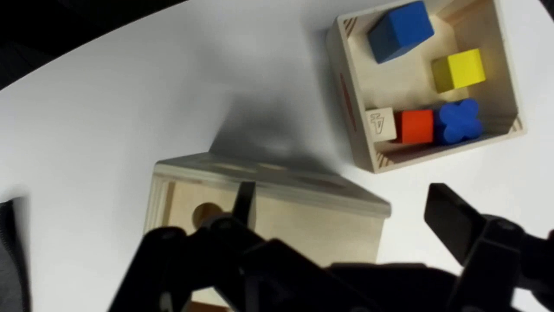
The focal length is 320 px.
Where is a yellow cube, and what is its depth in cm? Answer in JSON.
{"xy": [458, 73], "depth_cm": 29.0}
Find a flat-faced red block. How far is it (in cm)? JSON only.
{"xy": [414, 120], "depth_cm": 28.8}
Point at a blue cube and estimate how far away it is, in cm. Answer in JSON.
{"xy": [403, 29], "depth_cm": 25.9}
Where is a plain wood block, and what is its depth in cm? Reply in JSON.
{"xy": [379, 116], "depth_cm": 28.8}
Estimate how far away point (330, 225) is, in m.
0.190
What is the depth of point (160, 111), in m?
0.317
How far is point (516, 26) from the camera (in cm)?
31.8
